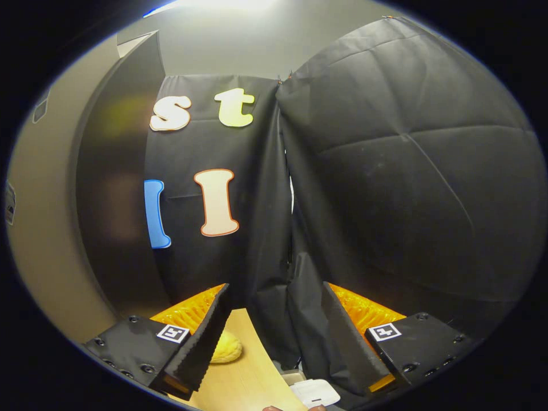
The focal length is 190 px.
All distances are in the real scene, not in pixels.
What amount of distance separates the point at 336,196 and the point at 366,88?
39.3 cm

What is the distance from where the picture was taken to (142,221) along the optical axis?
0.435 m

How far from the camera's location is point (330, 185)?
0.578 m

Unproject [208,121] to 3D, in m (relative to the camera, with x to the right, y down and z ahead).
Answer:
(-0.307, -0.445, 0.733)

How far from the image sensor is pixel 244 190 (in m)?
0.820

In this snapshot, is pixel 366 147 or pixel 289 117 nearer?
pixel 366 147

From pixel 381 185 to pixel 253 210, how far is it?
586 mm

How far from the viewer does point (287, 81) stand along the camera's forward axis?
78.9 centimetres

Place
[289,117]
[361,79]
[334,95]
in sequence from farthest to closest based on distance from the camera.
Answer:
[289,117] → [334,95] → [361,79]

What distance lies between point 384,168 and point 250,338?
756 mm

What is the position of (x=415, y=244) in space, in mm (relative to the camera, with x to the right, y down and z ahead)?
(308, 93, 306)

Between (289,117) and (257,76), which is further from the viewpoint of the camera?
(257,76)

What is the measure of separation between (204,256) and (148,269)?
31.5cm

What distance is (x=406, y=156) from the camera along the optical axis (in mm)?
308

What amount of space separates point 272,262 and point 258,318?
402 millimetres

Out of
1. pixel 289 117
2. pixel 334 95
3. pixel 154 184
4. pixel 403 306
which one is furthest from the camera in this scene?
pixel 289 117

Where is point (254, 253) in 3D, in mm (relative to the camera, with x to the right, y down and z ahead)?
(-92, 261, 845)

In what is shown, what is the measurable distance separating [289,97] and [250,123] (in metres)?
0.244

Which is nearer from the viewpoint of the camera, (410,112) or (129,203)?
(410,112)

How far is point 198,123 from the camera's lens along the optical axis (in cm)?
71.3

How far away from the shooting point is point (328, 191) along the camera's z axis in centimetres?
59.0

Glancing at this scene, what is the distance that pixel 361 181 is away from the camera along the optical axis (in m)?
0.443

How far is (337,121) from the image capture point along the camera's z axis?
0.490 metres
